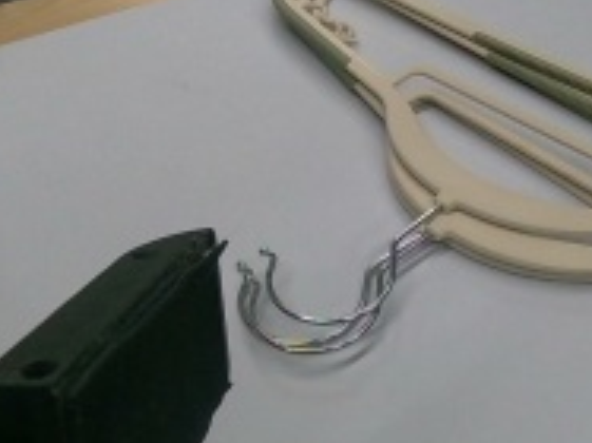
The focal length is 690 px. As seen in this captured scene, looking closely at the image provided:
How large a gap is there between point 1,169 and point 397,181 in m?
0.175

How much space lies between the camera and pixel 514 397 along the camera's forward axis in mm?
220

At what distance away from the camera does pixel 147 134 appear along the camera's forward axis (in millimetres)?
344

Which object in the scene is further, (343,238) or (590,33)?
(590,33)

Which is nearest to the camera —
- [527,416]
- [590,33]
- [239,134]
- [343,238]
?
[527,416]

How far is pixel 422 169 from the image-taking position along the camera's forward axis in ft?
0.978

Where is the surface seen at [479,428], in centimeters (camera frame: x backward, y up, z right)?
(-21.4, -6.7, 5.9)

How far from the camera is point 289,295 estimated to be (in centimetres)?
26.3

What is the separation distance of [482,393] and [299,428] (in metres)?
0.061

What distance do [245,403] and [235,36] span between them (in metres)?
0.241

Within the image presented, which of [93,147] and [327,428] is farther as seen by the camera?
[93,147]

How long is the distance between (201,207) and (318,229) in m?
0.052

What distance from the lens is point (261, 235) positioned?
288 mm

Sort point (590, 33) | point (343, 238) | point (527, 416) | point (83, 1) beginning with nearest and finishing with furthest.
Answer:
point (527, 416) < point (343, 238) < point (590, 33) < point (83, 1)

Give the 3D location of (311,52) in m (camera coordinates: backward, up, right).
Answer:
(-0.388, 0.094, 0.010)

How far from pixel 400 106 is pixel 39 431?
282mm

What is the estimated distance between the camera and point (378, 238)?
28.0 centimetres

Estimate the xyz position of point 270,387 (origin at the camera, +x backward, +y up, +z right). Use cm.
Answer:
(-23.5, -5.5, -0.7)

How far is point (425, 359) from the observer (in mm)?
235

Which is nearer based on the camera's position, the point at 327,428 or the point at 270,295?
the point at 327,428

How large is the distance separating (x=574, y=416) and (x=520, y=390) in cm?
1.9

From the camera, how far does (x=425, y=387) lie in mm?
227

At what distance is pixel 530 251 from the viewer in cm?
25.9
